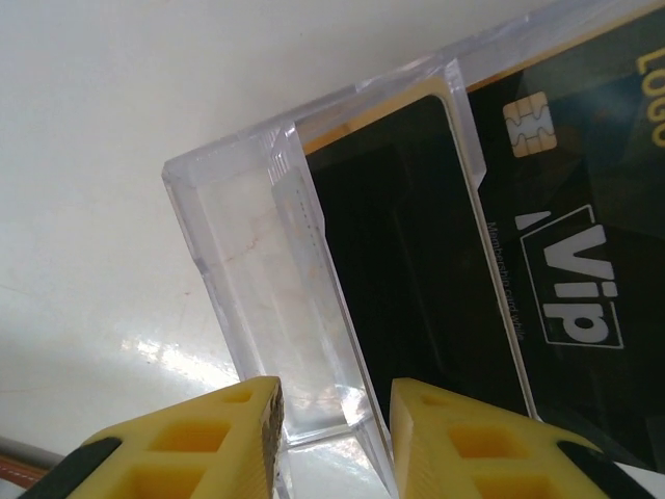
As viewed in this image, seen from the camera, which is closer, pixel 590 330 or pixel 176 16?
pixel 590 330

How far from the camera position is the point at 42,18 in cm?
13.9

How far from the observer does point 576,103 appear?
7.1cm

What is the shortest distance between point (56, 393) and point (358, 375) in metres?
0.123

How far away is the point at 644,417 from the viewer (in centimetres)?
8.1

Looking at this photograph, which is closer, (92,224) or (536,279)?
(536,279)

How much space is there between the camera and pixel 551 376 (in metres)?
0.091

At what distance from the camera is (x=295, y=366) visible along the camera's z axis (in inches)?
5.86

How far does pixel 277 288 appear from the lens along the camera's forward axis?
14.5cm

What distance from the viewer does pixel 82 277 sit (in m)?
0.153

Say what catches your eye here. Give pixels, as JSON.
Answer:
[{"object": "plain black plastic card", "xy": [406, 270]}, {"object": "clear plastic slotted stand", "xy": [255, 260]}]

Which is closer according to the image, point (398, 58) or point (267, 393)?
point (267, 393)

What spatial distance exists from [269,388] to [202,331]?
0.077 meters

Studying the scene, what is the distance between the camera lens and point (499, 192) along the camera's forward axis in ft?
0.277

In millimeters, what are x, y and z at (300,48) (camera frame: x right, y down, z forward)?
(-10, -64, 130)

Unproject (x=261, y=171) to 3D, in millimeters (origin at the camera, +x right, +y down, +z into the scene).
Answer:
(-23, -27, 138)

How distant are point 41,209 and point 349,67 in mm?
124
